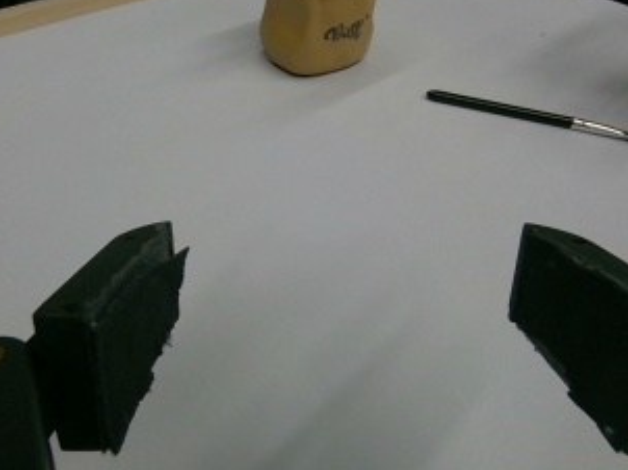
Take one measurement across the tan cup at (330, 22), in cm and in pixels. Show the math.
Real size ≈ 8.0 cm
Opposite edges: (263, 22), (373, 22)
Size in the image = 373 − 263 = 110 px
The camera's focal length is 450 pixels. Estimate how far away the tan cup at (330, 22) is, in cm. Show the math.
Depth = focal length × real size ÷ size in the image = 450 × 8.0 ÷ 110 = 32.7 cm
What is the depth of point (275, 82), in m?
0.32
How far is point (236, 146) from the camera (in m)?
0.27
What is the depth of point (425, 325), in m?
0.20
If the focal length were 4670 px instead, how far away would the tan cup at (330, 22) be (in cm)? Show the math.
Depth = focal length × real size ÷ size in the image = 4670 × 8.0 ÷ 110 = 339.6 cm
